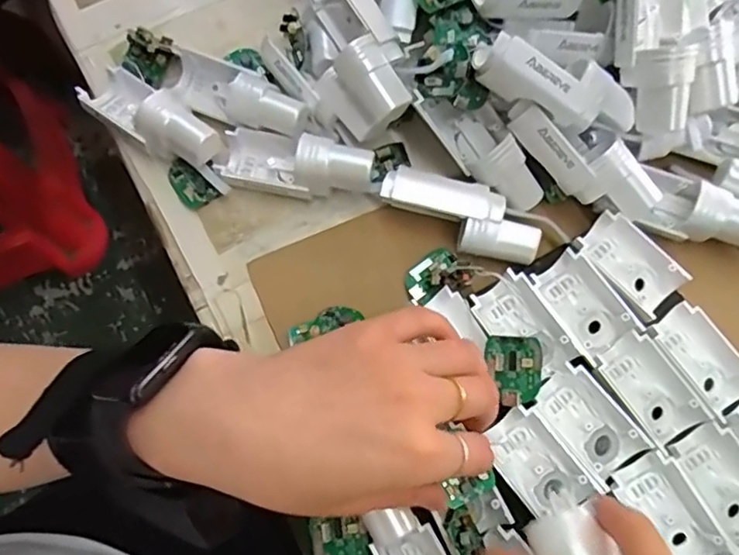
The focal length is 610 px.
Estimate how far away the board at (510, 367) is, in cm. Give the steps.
Endpoints: (511, 336), (511, 407)
True size ≈ 3.6 cm
Size in the image = 407 - 336 = 71 px
Depth = focal length × true size / size in the image = 610 × 3.6 / 71 = 30.9 cm
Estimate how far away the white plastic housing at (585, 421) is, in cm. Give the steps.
Endpoints: (548, 379), (629, 460)
True size ≈ 5.9 cm
Size in the image = √((629 - 548)² + (460 - 379)²) = 115 px
Depth = focal length × true size / size in the image = 610 × 5.9 / 115 = 31.3 cm
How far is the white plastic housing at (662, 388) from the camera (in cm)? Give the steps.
Endpoints: (616, 341), (687, 429)
True size ≈ 5.9 cm
Size in the image = √((687 - 616)² + (429 - 341)²) = 113 px
Depth = focal length × true size / size in the image = 610 × 5.9 / 113 = 31.8 cm
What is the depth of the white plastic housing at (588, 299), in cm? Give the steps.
Endpoints: (522, 277), (595, 364)
True size ≈ 6.2 cm
Size in the image = √((595 - 522)² + (364 - 277)²) = 114 px
Depth = focal length × true size / size in the image = 610 × 6.2 / 114 = 33.2 cm
